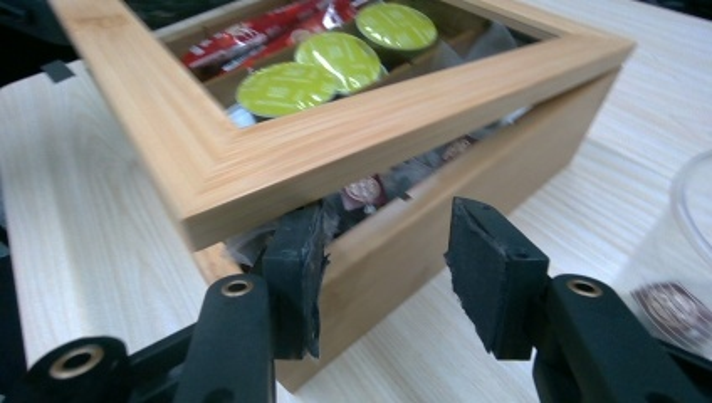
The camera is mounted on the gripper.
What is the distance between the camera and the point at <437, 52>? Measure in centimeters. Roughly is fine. Roughly 20 cm from the viewpoint.
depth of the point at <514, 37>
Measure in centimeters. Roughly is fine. Roughly 22 cm from the viewpoint.
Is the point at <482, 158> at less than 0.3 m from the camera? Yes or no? yes
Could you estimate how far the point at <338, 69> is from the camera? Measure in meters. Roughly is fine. Depth: 0.22 m.
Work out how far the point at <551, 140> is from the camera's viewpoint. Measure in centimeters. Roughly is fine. 19 cm, roughly.
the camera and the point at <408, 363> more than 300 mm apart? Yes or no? no
